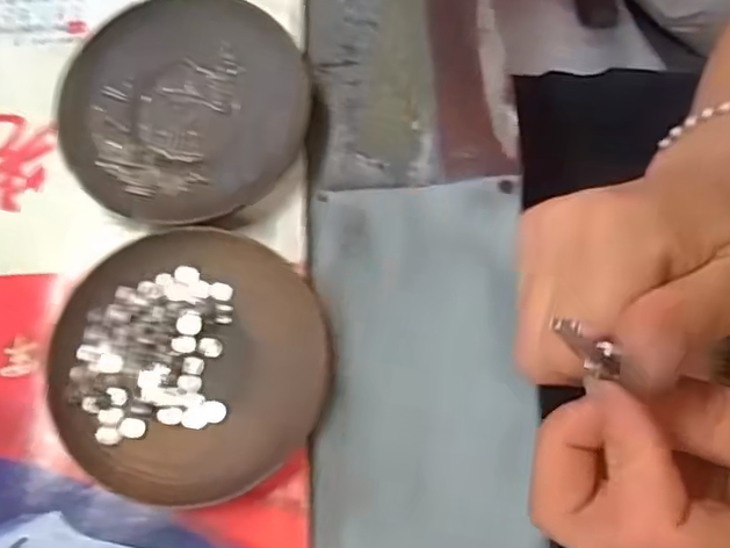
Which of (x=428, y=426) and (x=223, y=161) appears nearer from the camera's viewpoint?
(x=428, y=426)

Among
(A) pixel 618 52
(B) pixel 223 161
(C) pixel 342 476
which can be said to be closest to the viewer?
(C) pixel 342 476

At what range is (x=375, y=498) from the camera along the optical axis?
285 mm

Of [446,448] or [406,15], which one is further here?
[406,15]

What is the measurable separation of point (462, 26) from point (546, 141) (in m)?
0.126

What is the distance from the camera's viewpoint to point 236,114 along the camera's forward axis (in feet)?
1.114

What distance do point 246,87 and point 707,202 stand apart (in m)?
0.216

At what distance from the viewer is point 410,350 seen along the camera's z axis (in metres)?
0.305

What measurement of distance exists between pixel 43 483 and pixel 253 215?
146mm

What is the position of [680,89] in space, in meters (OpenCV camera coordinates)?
(0.206, -0.120, 0.464)

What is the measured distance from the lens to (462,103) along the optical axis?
0.344m

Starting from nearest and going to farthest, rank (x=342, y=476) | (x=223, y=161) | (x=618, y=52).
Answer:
(x=342, y=476) → (x=223, y=161) → (x=618, y=52)

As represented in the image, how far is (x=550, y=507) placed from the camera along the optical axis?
208mm

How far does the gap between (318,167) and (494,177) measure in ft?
0.270

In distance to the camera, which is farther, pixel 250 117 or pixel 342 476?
pixel 250 117

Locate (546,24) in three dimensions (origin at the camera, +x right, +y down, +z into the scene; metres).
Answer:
(0.257, -0.353, 1.009)

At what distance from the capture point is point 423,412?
11.72 inches

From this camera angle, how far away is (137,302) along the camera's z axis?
311 mm

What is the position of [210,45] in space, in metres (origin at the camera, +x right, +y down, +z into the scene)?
(-0.075, -0.111, 0.346)

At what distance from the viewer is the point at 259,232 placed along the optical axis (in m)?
0.328

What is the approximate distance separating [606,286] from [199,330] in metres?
0.180

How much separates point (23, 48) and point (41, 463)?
0.207 m

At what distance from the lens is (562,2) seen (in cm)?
102.8
